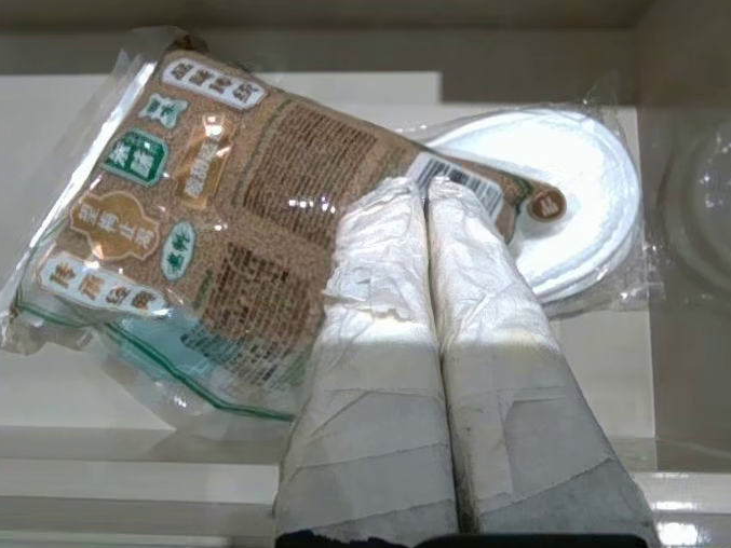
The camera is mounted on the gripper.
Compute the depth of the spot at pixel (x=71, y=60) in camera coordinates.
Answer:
Approximately 45.0 centimetres.
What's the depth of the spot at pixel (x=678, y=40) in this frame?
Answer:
Roughly 37.2 centimetres.
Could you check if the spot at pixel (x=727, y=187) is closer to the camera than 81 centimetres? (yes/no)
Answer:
yes
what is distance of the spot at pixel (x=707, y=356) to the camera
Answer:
Somewhere near 35.0 centimetres.
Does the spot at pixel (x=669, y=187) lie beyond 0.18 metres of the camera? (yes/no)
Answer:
yes
